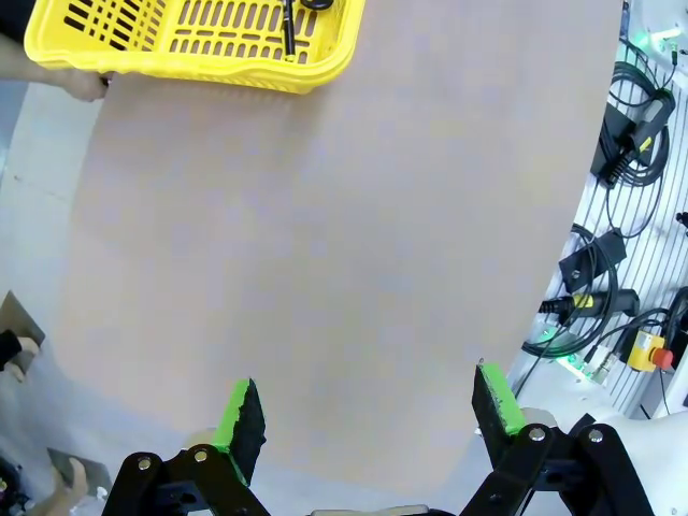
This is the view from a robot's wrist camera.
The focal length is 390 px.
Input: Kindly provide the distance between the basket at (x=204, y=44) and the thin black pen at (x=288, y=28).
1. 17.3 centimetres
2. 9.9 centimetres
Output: 2
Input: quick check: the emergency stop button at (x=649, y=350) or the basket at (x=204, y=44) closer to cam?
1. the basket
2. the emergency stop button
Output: 1
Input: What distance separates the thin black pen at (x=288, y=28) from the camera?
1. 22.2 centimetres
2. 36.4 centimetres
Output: 2
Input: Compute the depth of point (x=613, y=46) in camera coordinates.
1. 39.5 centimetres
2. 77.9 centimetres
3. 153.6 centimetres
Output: 1
